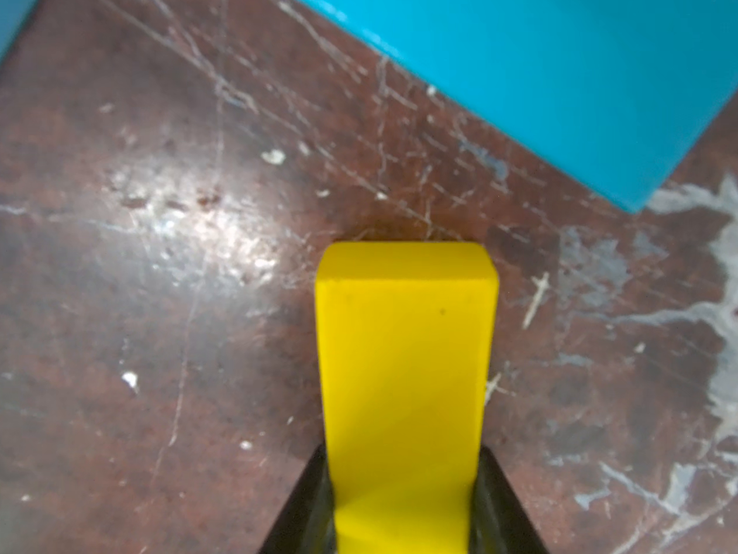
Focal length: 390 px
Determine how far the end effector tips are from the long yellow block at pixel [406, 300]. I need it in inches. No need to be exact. 2
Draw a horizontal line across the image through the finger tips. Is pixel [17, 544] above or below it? below
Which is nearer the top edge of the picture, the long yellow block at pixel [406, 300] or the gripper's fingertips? the long yellow block at pixel [406, 300]
